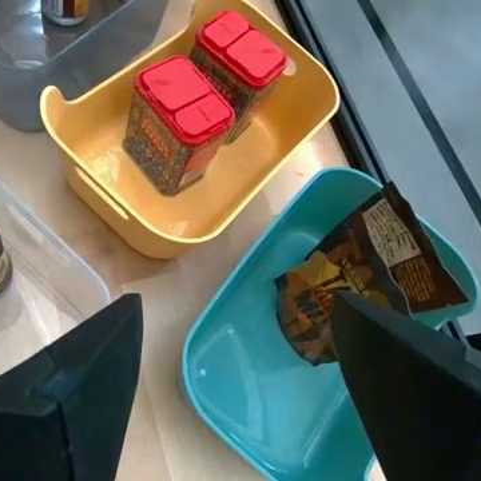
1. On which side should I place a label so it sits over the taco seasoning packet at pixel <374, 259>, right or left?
right
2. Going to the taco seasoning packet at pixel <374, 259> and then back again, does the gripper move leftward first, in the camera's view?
no
